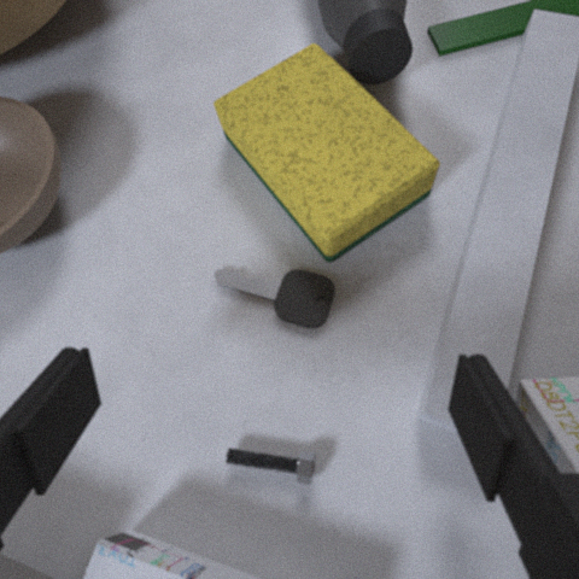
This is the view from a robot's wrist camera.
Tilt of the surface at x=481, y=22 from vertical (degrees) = 90
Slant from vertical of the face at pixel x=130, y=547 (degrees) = 1
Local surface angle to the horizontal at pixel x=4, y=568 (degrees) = 90
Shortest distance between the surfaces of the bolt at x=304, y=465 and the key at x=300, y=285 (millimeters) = 47
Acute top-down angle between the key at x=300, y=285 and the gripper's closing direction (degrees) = 17
